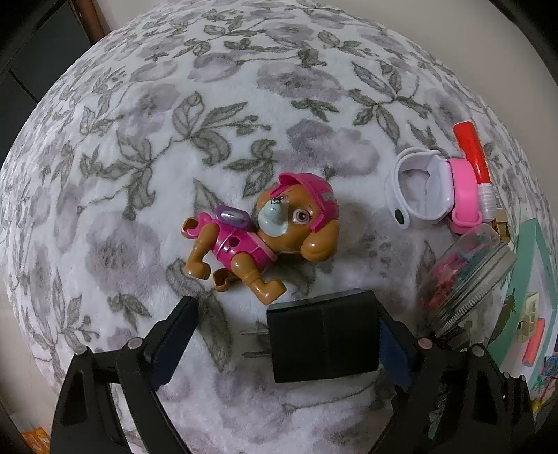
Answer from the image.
Looking at this photo, what's the depth of the black plug adapter @ (322, 335)?
=> Approximately 0.084 meters
Looking at this photo, what's the depth of the floral blanket @ (209, 104)?
=> Approximately 0.133 meters
Looking at this photo, what's the depth of point (229, 261)?
=> Approximately 0.092 meters
Looking at this photo, what's the depth of point (318, 244)?
=> Approximately 0.088 meters
Looking at this photo, what's the depth of point (138, 336)?
=> Approximately 0.103 meters
Looking at this photo, what's the depth of point (207, 283)?
=> Approximately 0.111 meters
Tell me if point (202, 352) is nearer to the camera than 0.05 meters.
=> Nope
How far does point (256, 321) lie from the point of view of this shot?
=> Approximately 0.109 meters
